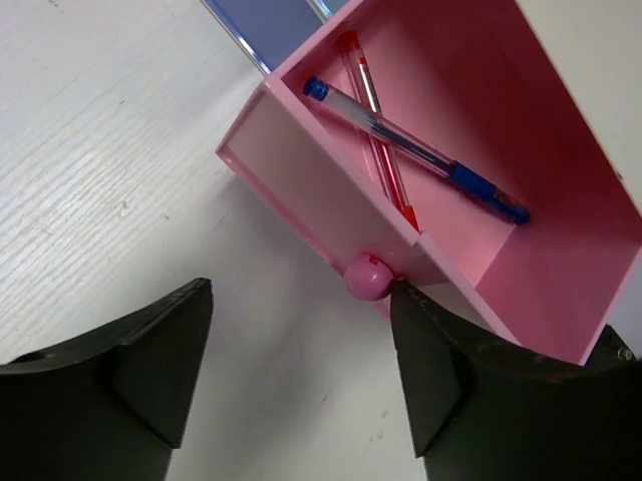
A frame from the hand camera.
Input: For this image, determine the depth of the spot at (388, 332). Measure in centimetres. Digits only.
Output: 29
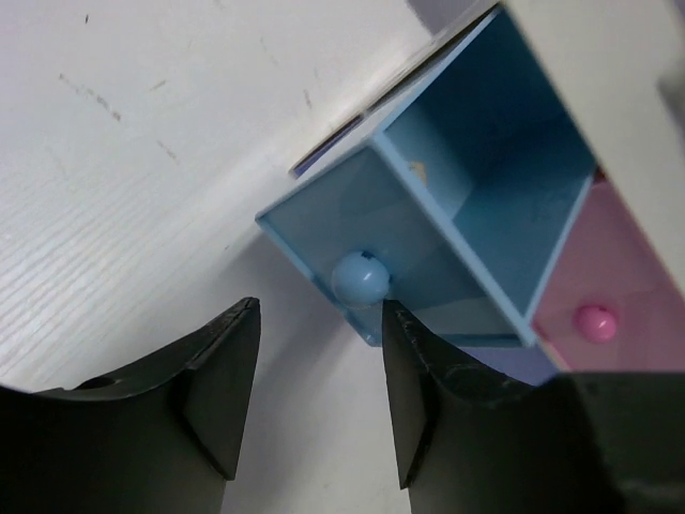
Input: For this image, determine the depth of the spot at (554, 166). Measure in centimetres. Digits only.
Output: 18
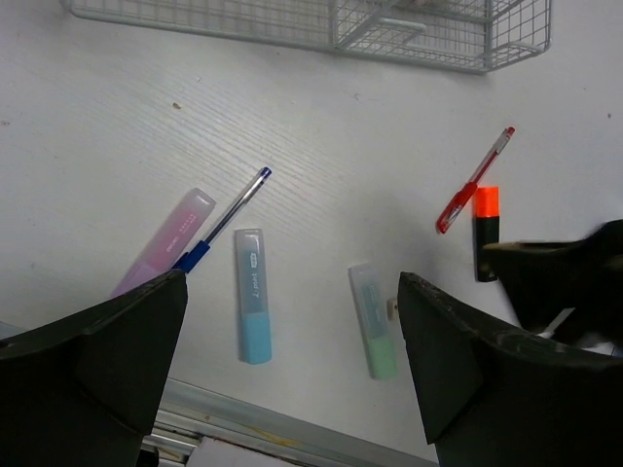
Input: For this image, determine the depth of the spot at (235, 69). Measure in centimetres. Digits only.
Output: 32
